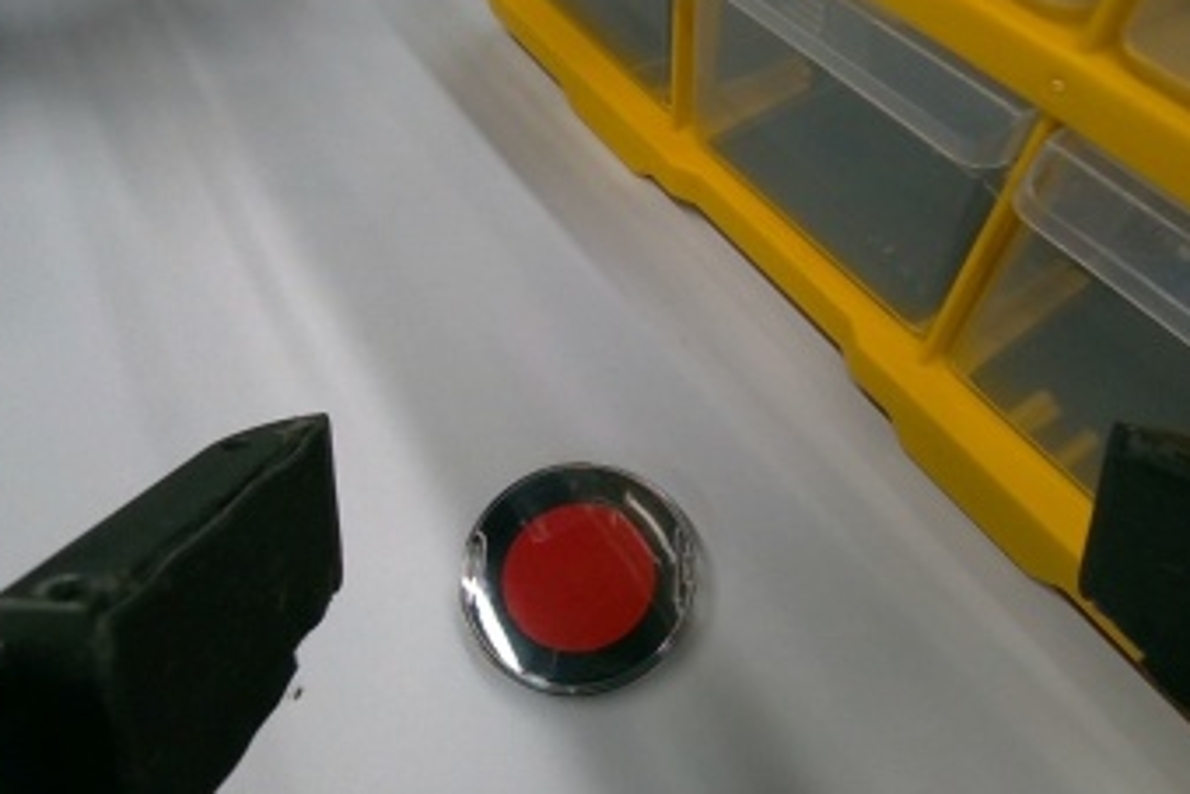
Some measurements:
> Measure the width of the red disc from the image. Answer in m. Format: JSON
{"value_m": 0.041}
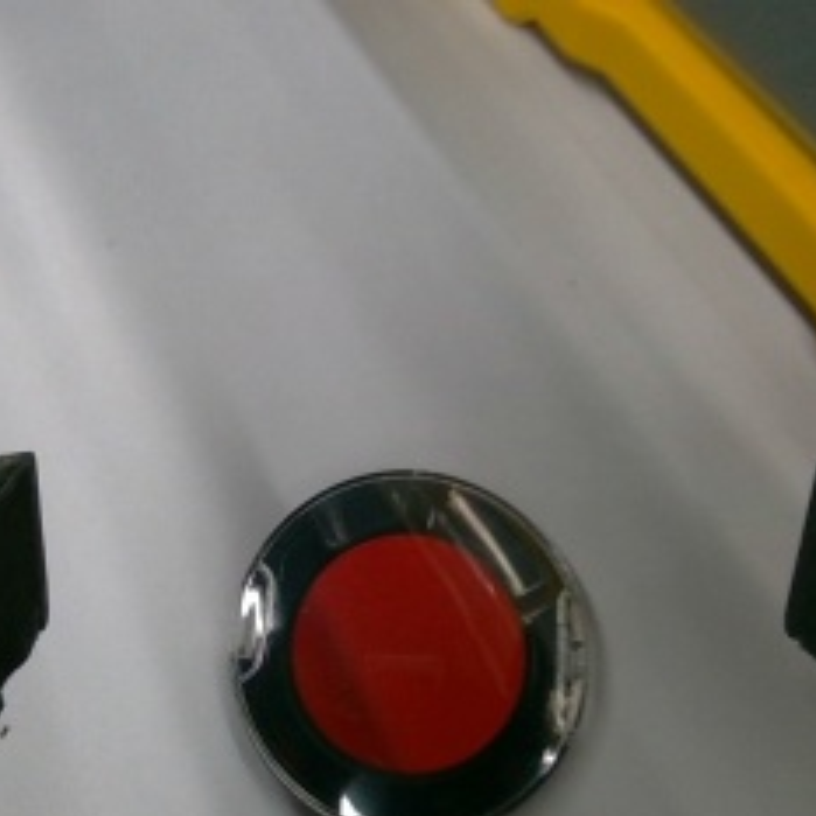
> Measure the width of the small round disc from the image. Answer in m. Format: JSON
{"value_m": 0.062}
